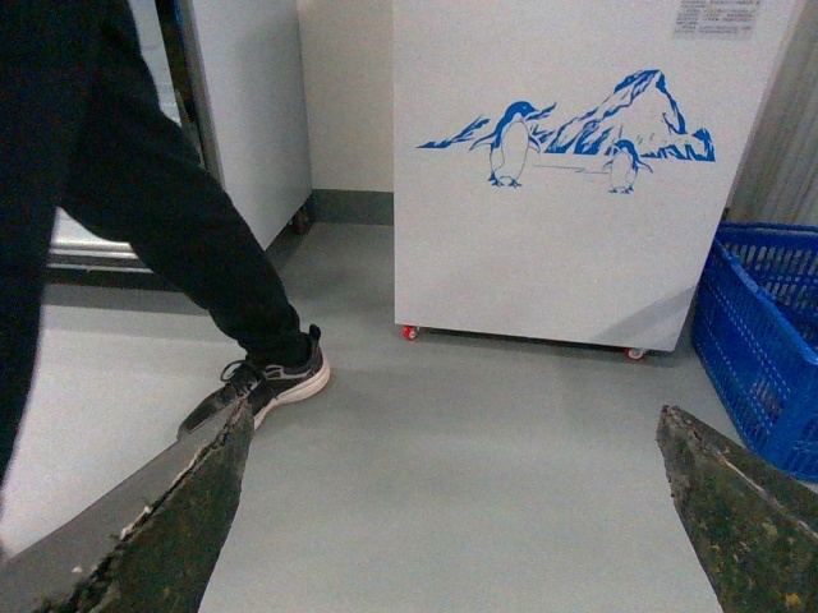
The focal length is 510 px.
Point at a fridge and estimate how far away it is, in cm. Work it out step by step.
Location: (571, 133)
Edges: (395, 178), (734, 178)
Apparent span = 734 - 395 = 339 px
Actual span: about 51.5 cm
Distance from the camera = focal length * actual span / apparent span = 510 * 51.5 / 339 = 77.5 cm
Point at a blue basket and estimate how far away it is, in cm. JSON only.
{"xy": [757, 312], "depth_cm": 76.3}
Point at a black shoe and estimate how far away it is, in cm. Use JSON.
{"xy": [269, 386], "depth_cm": 83.8}
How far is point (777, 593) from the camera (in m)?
0.072
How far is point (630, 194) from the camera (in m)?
0.791
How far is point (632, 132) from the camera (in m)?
0.744
